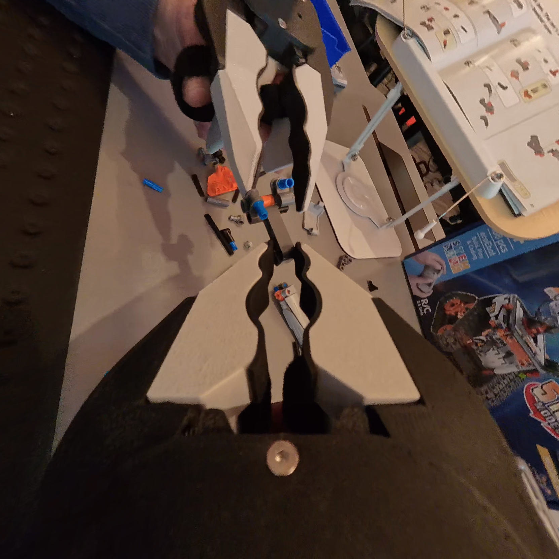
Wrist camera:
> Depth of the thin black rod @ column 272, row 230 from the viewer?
0.144 m
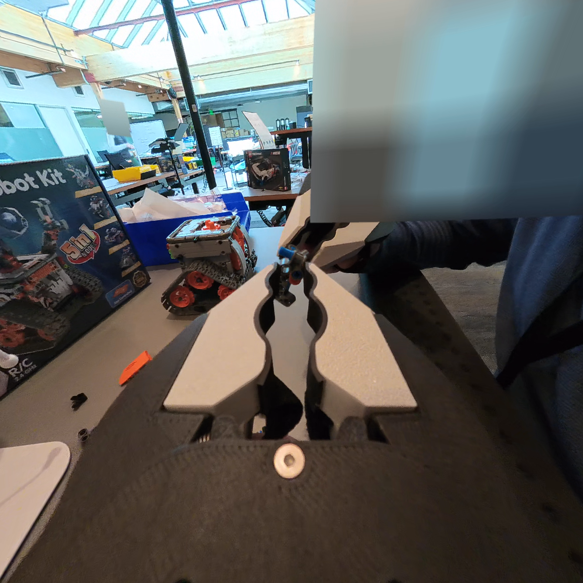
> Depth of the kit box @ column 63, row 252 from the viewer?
0.336 m
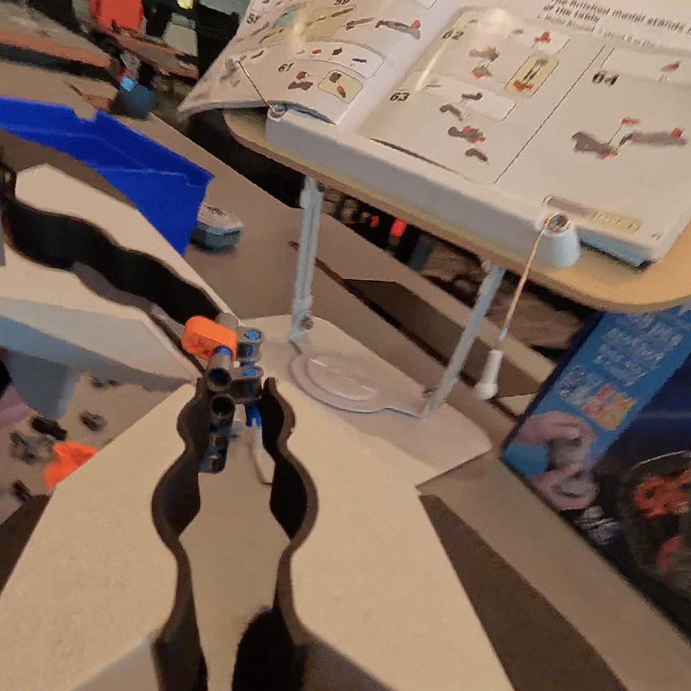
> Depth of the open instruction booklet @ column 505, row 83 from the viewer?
0.384 m
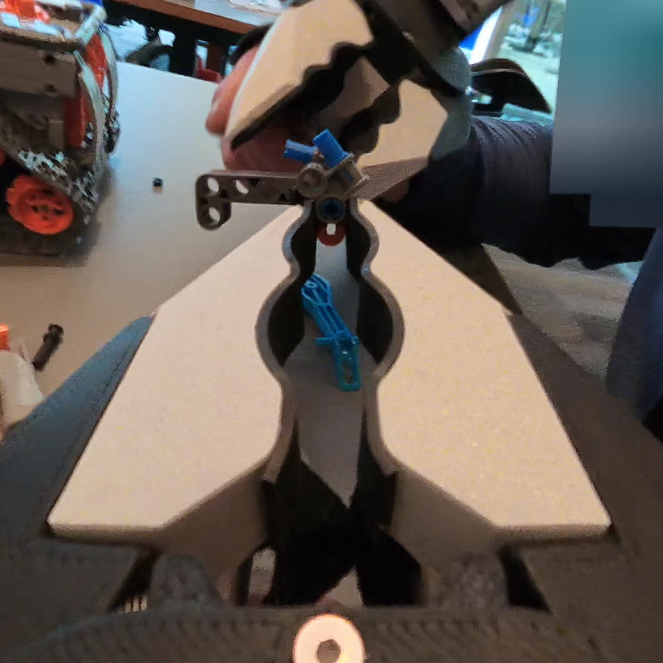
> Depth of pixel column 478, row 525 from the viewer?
0.067 m
